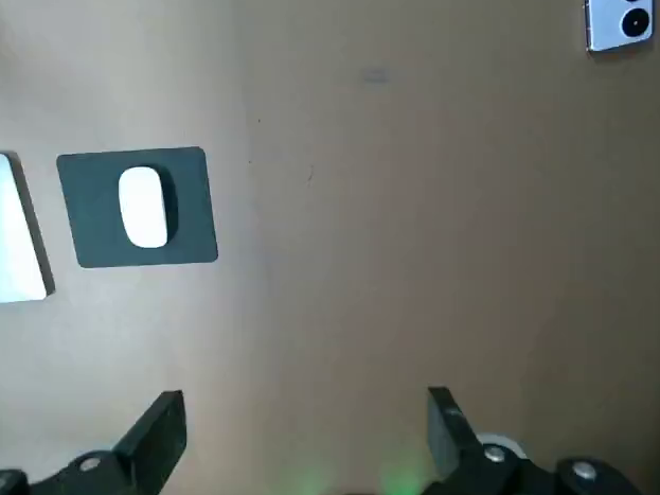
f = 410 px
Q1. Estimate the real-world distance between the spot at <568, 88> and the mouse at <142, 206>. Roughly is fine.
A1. Best guess: 59 centimetres.

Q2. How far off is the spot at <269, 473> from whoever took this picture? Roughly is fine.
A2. Depth: 69 centimetres.

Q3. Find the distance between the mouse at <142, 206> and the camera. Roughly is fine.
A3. It's about 57 centimetres away.

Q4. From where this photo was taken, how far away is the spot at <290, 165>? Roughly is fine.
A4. The depth is 56 centimetres.

